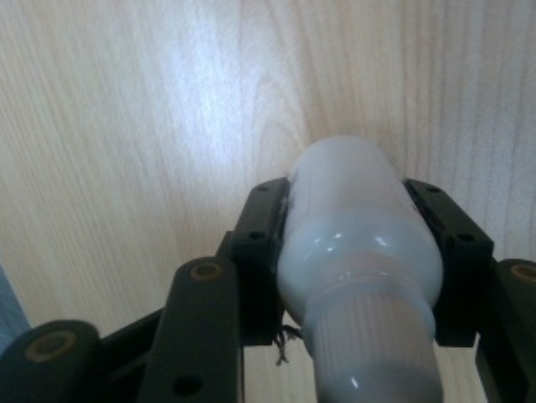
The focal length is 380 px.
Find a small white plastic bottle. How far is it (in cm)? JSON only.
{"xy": [359, 277], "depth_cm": 6.4}
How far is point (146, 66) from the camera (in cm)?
12.6
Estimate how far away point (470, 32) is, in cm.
11.8
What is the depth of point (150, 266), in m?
0.155
